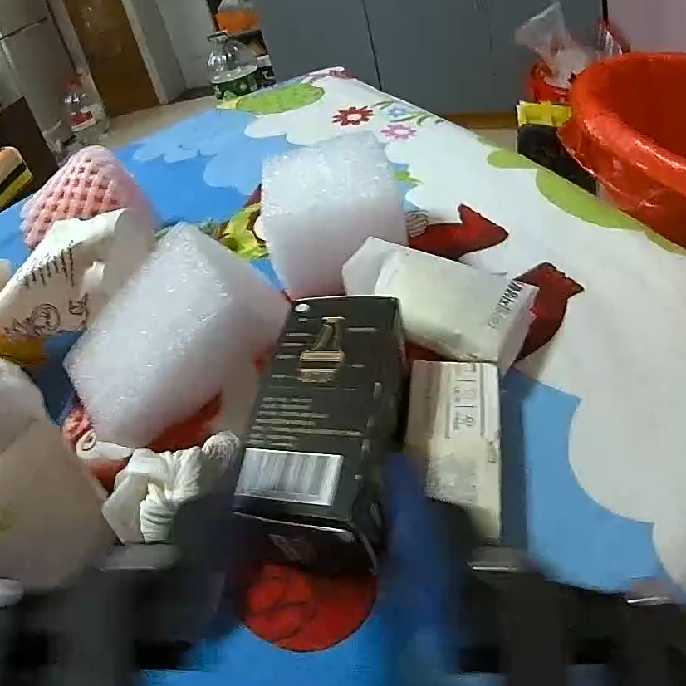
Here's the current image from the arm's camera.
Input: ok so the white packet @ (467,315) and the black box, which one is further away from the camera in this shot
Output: the white packet
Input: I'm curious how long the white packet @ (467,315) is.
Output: 75 mm
